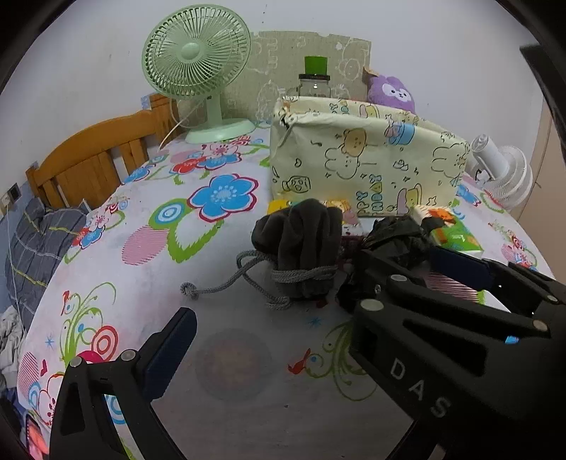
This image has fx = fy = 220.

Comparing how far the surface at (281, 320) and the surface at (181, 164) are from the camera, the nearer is the surface at (281, 320).
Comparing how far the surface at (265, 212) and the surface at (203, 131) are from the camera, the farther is the surface at (203, 131).
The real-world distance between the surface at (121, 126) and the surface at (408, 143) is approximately 74.0cm.
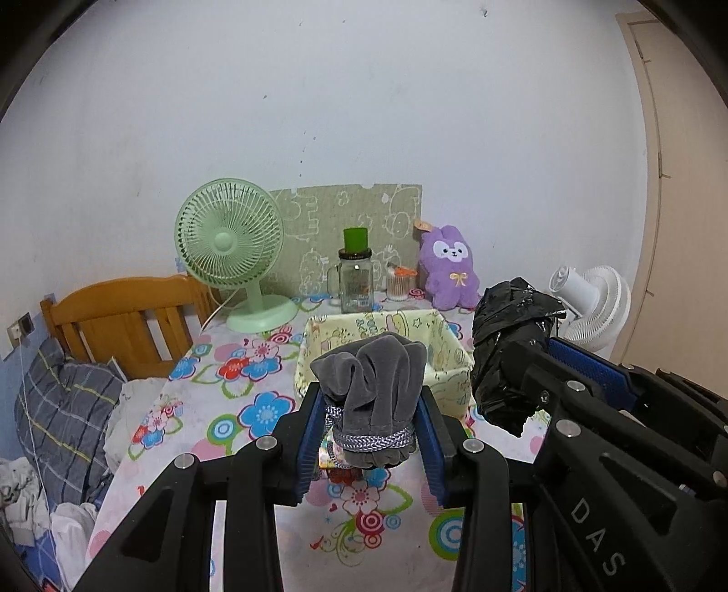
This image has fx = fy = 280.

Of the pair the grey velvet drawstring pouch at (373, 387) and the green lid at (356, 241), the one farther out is the green lid.
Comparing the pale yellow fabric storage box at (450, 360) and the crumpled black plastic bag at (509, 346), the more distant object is the pale yellow fabric storage box.
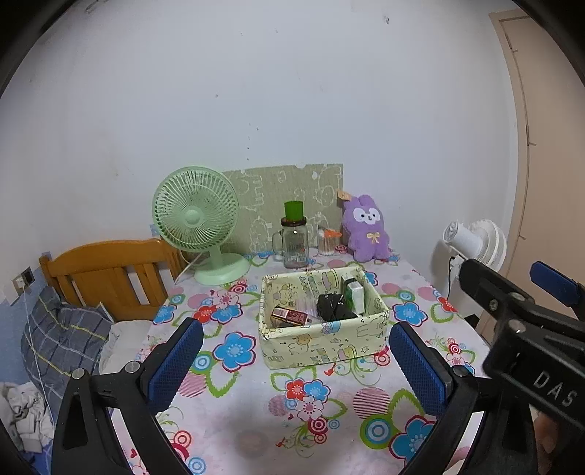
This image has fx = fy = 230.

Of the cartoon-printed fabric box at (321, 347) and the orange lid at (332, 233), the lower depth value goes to the cartoon-printed fabric box.
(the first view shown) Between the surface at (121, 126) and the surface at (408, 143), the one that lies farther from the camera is the surface at (121, 126).
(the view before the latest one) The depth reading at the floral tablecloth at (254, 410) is 36.0cm.
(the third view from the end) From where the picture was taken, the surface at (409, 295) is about 6.9cm away.
